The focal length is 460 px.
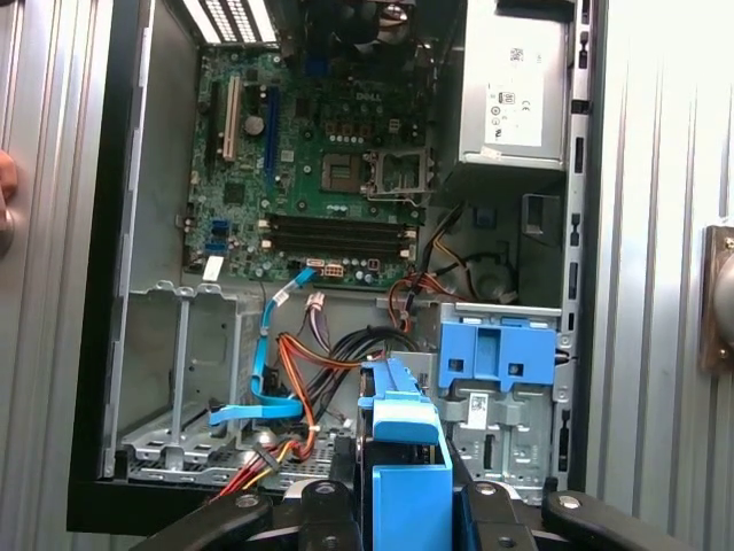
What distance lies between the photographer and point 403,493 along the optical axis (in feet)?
0.38

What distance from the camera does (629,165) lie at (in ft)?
1.64

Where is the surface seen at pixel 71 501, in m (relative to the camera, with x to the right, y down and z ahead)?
(-0.202, 0.150, 0.307)

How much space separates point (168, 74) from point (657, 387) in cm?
58.7

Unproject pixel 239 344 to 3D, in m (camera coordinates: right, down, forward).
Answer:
(-0.097, 0.048, 0.343)

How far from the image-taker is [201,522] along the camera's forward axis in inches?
3.70

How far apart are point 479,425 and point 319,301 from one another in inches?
8.27

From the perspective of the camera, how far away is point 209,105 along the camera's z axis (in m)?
0.47

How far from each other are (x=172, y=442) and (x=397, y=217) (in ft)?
0.96

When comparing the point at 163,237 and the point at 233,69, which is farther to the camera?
the point at 233,69

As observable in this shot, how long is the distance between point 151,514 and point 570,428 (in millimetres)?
298

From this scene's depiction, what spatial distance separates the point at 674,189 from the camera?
49.9 centimetres

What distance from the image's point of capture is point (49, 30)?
49.8 centimetres

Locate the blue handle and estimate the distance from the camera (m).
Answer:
(499, 357), 0.318 m

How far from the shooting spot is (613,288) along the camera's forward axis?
493mm

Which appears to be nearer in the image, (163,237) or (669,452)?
(163,237)

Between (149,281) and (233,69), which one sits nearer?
(149,281)

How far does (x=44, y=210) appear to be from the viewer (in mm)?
489
